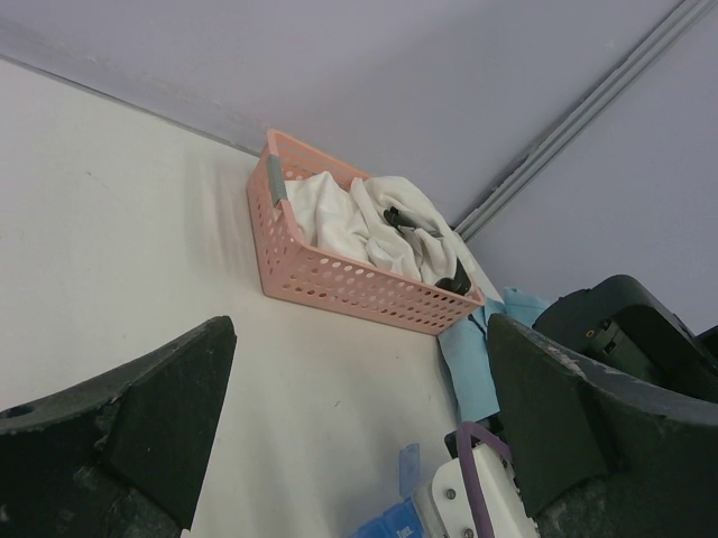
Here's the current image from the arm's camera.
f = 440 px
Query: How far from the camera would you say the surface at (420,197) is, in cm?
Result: ~57.4 centimetres
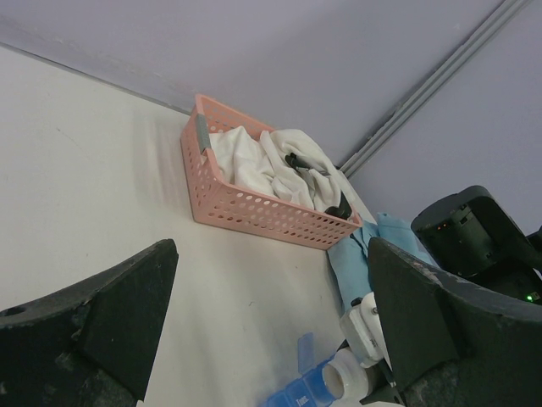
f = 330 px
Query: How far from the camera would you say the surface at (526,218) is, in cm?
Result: ~66.2 centimetres
